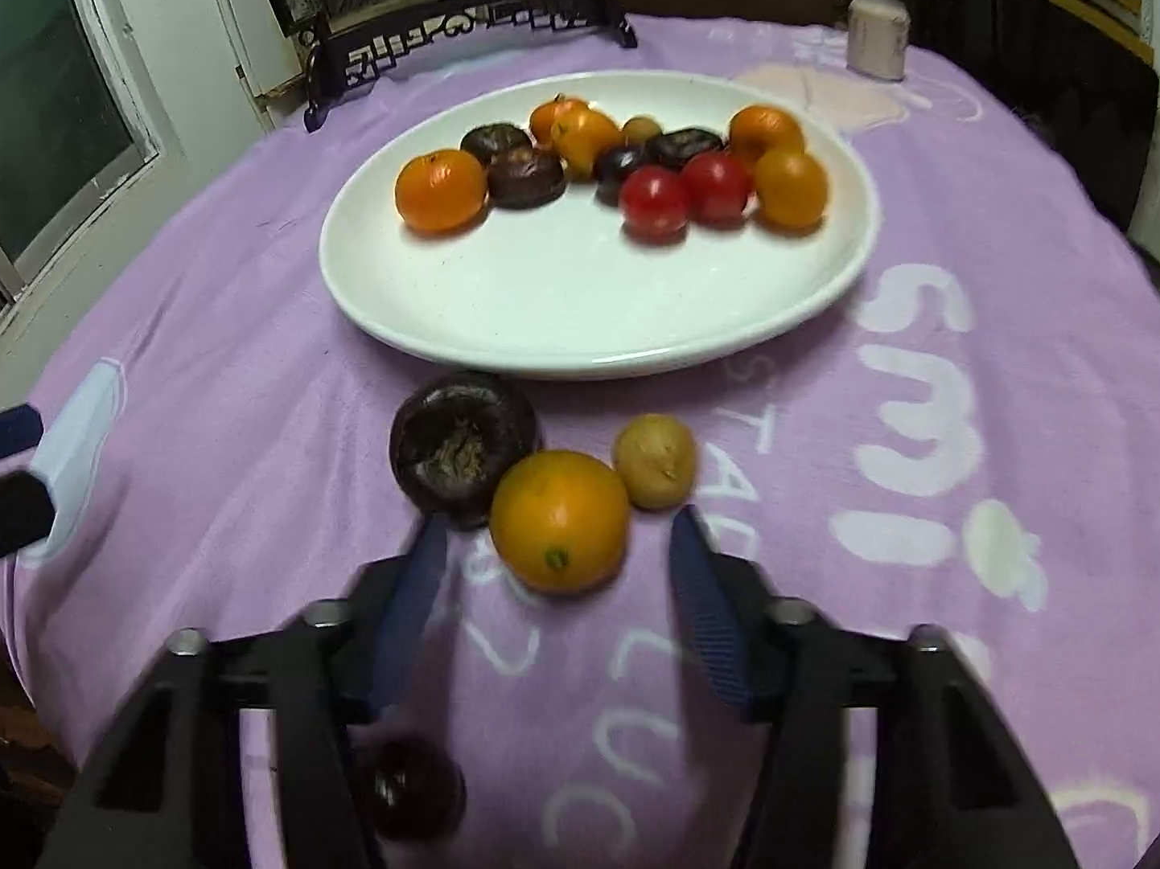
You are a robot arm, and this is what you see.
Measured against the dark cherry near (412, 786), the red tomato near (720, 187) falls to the right in the image.
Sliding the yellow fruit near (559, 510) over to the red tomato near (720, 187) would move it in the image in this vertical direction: up.
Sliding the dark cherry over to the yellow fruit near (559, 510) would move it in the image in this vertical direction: up.
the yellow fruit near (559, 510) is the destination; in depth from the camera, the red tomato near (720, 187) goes closer
